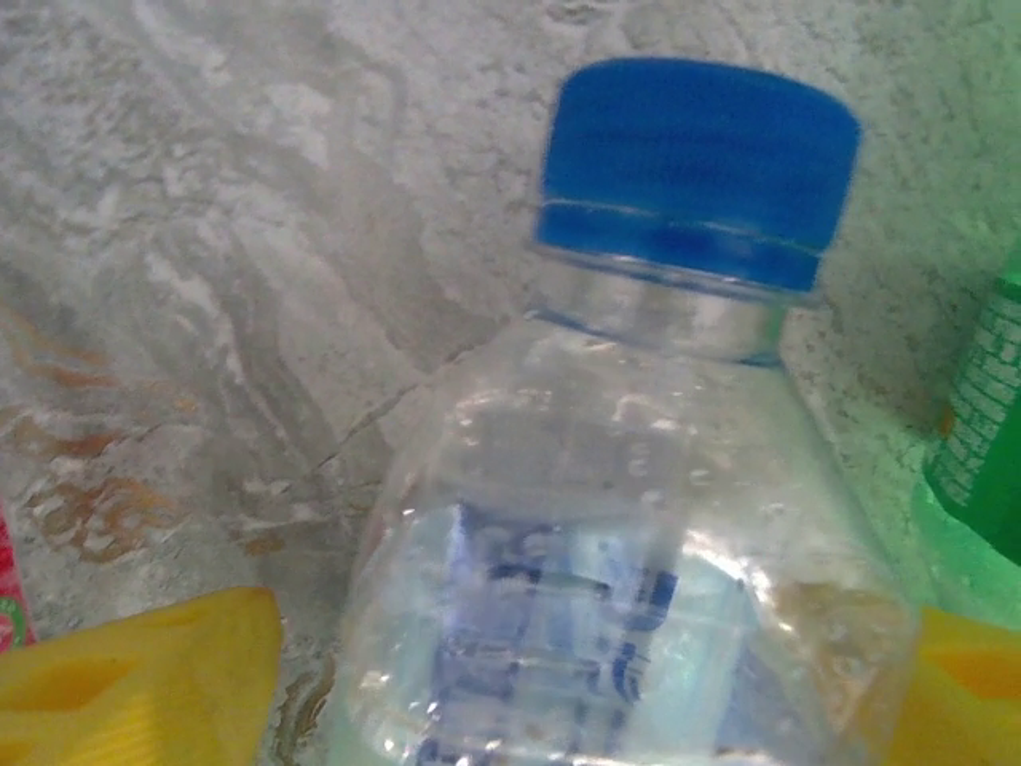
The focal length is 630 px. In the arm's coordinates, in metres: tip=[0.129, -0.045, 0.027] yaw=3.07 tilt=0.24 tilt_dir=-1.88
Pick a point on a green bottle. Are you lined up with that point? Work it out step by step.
Green bottle: at (965, 503)
Where the gripper would land: (527, 619)
Offset right in the picture ≈ 0.060 m
Offset up in the picture ≈ 0.019 m
Picture right, in the arm's axes = (cos(yaw), sin(yaw)) = (cos(3.07), sin(3.07)) = (-0.997, 0.072)
Picture up, in the arm's axes = (-sin(yaw), cos(yaw)) = (-0.072, -0.997)
Move = offset right · picture right + offset up · picture up = 0.060 · (-0.997, 0.072) + 0.019 · (-0.072, -0.997) = (-0.061, -0.015) m
New position = tip + move = (0.129, -0.045) + (-0.061, -0.015) = (0.068, -0.060) m
Length of the move = √((-0.061)² + (-0.015)²) = 0.063 m
Lined up (within 0.02 m)? 0.063 ≥ 0.02, so no
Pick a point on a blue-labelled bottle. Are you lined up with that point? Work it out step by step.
Blue-labelled bottle: at (618, 567)
Where the gripper would land: (527, 619)
Offset right in the picture ≈ 0.012 m
Offset up in the picture ≈ 0.012 m
Picture right, in the arm's axes = (cos(yaw), sin(yaw)) = (cos(3.07), sin(3.07)) = (-0.997, 0.072)
Picture up, in the arm's axes = (-sin(yaw), cos(yaw)) = (-0.072, -0.997)
Move = offset right · picture right + offset up · picture up = 0.012 · (-0.997, 0.072) + 0.012 · (-0.072, -0.997) = (-0.013, -0.011) m
New position = tip + move = (0.129, -0.045) + (-0.013, -0.011) = (0.116, -0.056) m
Length of the move = √((-0.013)² + (-0.011)²) = 0.017 m
Lined up (within 0.02 m)? 0.017 < 0.02, so yes
